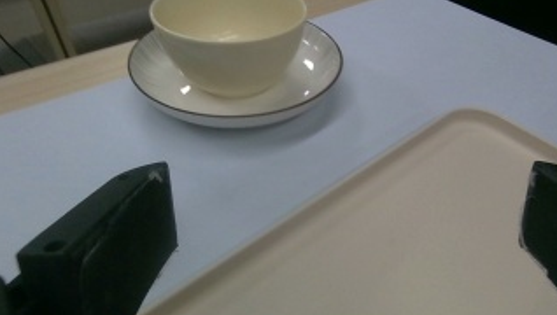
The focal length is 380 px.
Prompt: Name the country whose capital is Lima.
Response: Peru

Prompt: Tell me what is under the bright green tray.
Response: The tray is beige, not green; it's on a pale bluish-white surface.

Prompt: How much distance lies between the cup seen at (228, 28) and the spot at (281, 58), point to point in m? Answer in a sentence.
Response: The actual distance between the cup seen at (228, 28) and the spot at (281, 58) is close to 0.097 m.

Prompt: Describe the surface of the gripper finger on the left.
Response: It is dark with a few pale scuffs along its edge.

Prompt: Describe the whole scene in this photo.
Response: A table with a pale bluish-white covering holds a bowl resting on a shallow round dish, with a flat beige tray in front of it. Two dark gripper fingers reach in from the left and right edges. A strip of light wood shows along the far edge of the table.

